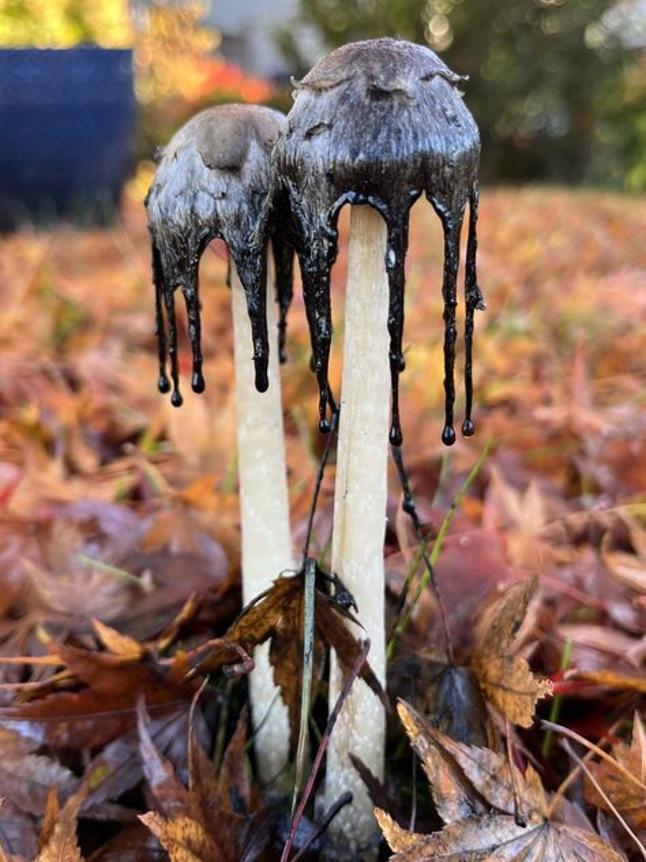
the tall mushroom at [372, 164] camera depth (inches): 9
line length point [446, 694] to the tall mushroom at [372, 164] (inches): 5
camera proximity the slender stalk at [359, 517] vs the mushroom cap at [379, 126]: mushroom cap
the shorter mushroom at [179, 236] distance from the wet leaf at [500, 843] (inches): 6
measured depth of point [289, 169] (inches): 9
